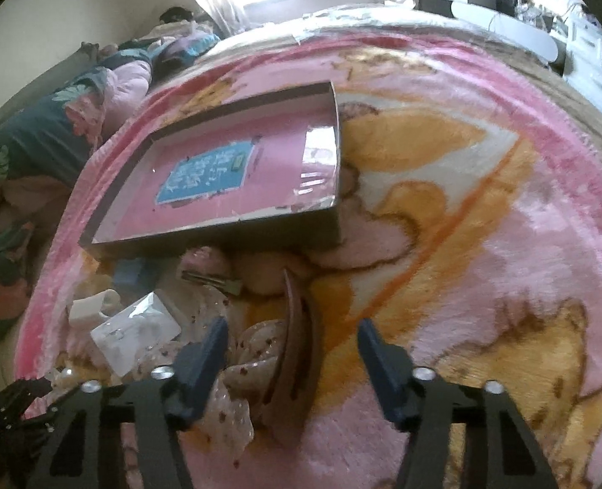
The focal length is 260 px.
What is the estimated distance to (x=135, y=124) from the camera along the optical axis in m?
0.50

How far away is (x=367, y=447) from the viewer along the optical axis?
0.334ft

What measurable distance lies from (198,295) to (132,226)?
0.596 feet

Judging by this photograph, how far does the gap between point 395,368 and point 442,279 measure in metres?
0.10

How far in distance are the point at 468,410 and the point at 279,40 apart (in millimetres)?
1043

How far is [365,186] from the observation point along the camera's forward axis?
21.4cm

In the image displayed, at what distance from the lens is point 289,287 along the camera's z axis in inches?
5.92

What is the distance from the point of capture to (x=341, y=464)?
0.323 feet

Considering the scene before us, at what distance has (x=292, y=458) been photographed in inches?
4.13

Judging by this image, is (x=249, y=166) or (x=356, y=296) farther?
(x=249, y=166)

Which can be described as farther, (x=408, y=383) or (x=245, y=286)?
(x=245, y=286)

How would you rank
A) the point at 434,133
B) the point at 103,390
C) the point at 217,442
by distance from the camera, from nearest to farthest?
the point at 103,390 → the point at 217,442 → the point at 434,133

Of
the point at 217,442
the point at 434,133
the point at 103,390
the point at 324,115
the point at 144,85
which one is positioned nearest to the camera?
the point at 103,390

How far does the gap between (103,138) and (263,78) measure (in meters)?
0.47

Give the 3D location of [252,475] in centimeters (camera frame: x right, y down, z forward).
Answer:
(-2.6, 13.1, 10.1)

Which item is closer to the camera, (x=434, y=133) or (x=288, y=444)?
(x=288, y=444)

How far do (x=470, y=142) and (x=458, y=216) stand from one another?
110 mm

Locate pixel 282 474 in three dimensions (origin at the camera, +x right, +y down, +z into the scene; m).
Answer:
(-0.009, 0.125, 0.100)

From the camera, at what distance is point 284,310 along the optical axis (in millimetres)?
166

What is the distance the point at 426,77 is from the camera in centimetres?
31.6

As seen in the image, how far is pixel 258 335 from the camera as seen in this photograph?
13.7 cm

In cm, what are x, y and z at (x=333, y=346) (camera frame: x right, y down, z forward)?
(1.9, 6.0, 14.4)

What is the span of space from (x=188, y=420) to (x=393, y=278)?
0.14 m
